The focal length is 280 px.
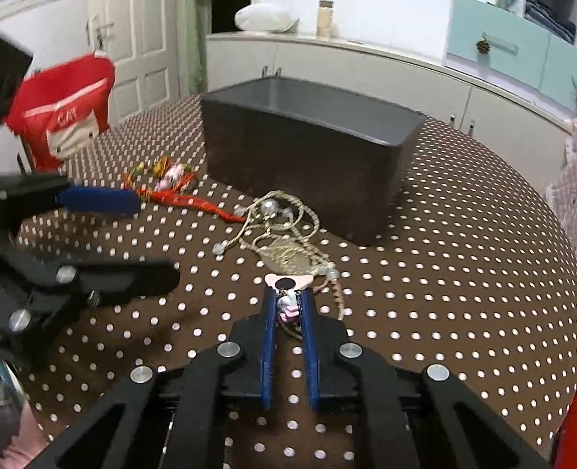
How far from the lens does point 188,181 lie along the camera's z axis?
21.4 cm

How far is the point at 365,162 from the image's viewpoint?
13.9 cm

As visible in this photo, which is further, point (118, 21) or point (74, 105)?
point (118, 21)

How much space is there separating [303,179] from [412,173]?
136mm

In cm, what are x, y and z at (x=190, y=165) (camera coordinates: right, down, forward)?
(-8.6, -6.0, 23.6)

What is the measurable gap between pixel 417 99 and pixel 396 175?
852mm

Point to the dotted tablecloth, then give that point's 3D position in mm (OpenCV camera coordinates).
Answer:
[448, 294], at (93, 36, 144)

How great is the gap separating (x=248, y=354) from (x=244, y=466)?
2.06 inches

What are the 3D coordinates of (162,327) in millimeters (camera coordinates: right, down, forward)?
(-62, 46, 124)

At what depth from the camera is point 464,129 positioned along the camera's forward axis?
76.1 cm

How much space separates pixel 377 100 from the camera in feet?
0.656

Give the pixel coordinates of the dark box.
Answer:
(310, 156)

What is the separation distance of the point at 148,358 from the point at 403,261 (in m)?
0.151

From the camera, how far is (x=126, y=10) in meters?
1.167

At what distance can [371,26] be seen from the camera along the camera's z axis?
1076 mm

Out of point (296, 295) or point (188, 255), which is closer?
point (296, 295)

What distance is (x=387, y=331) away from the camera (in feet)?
0.424

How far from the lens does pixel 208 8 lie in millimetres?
1843

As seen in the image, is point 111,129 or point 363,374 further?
point 111,129
